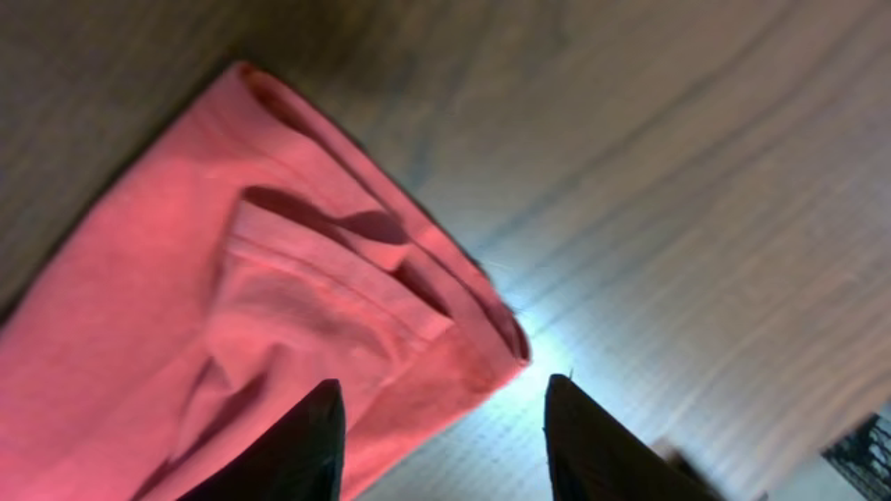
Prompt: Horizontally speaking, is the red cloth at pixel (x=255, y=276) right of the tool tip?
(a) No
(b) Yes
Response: (a) No

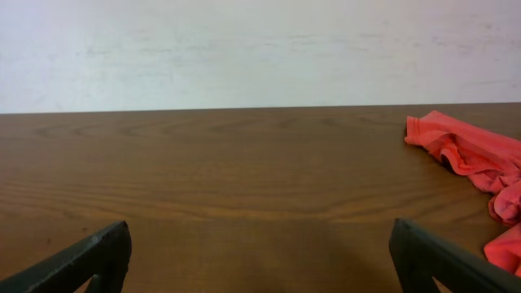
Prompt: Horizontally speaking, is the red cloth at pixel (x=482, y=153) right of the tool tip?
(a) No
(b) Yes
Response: (b) Yes

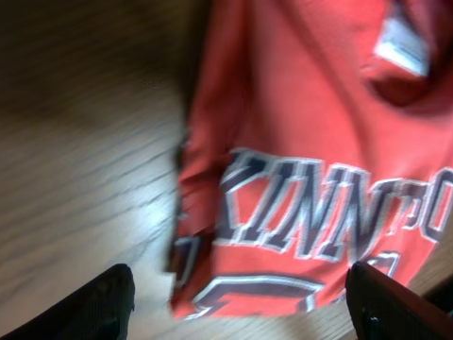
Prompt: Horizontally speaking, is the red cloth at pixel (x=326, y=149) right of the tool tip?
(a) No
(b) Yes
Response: (b) Yes

